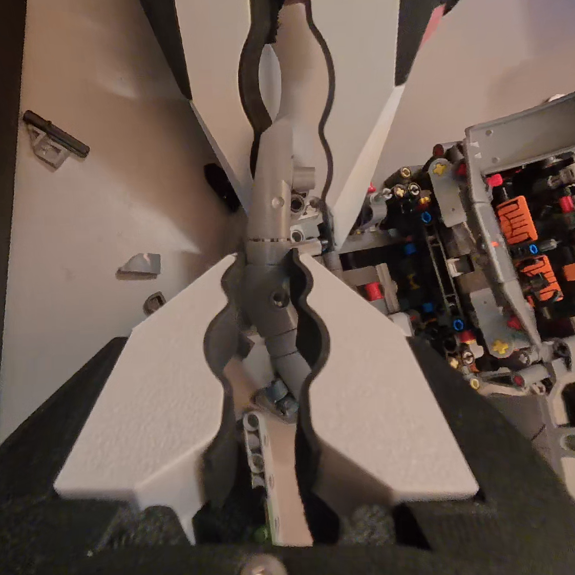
* **point-to-point distance the small grey wedge at (141, 264)–the black axle at (56, 133):** 6 centimetres
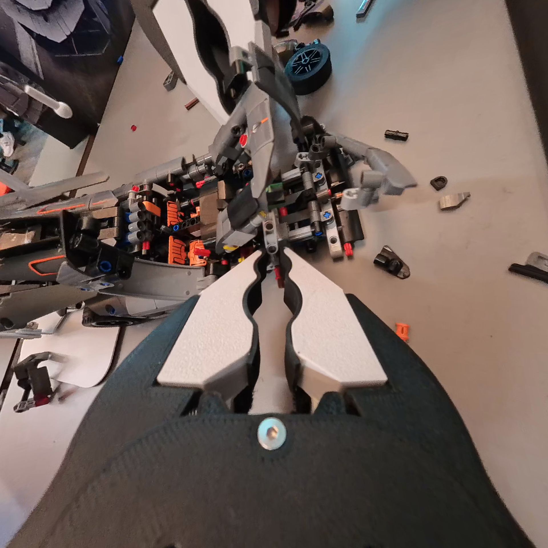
* **point-to-point distance the spot at (338, 170)–the lego car at (189, 225):** 12 centimetres
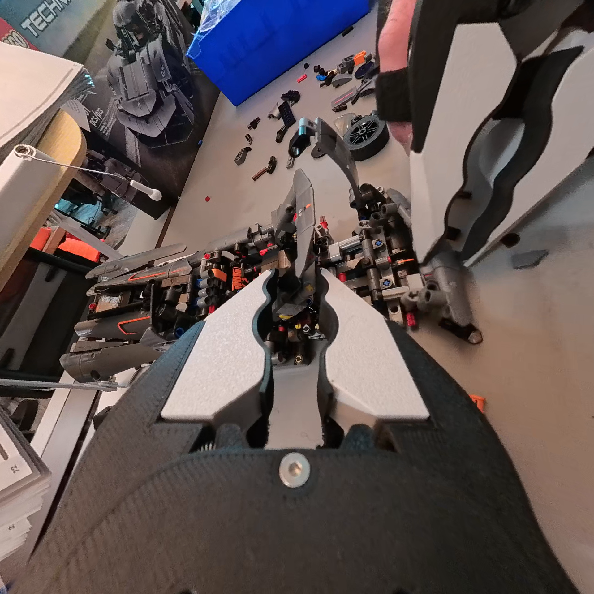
* **point-to-point distance the spot at (209, 408)–the half-built dark grey Lego car at (180, 289):** 16 centimetres
